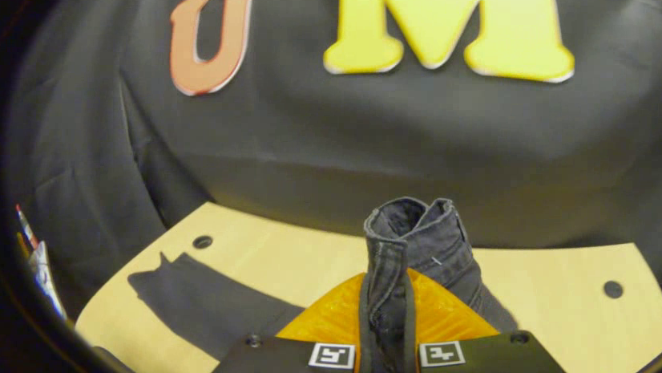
- What is the distance between the camera and the spot at (x=523, y=9)?
A. 210 mm
B. 139 mm
- A. 210 mm
- Compute the norm of the vector from the spot at (x=206, y=32) to the spot at (x=458, y=166).
A. 345 mm
B. 603 mm
- B. 603 mm
- Depth to the spot at (x=458, y=166), please.
A. 650 mm
B. 392 mm
- B. 392 mm
